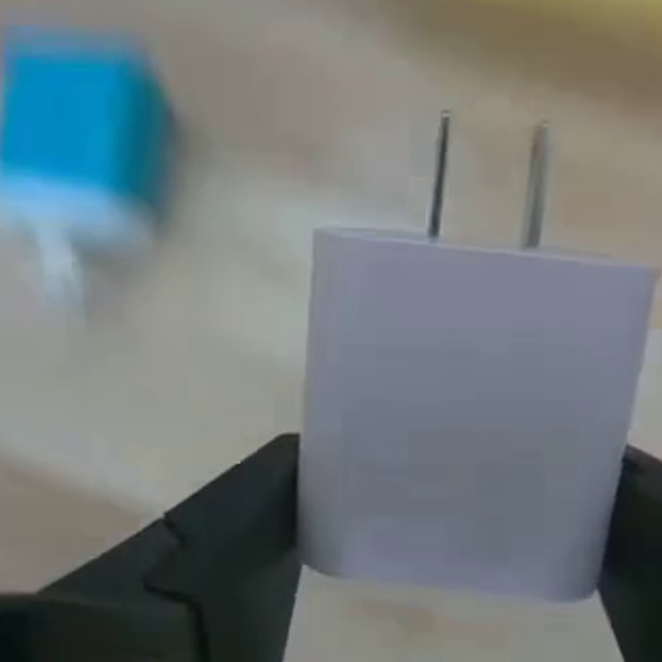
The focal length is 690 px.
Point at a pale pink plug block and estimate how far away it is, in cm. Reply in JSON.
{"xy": [471, 388], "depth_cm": 8.2}
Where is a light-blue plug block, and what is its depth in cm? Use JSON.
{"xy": [79, 138], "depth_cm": 14.7}
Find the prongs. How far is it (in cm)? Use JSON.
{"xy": [536, 186], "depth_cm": 18.0}
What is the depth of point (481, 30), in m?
0.18
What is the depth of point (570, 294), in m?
0.08
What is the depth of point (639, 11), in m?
0.18
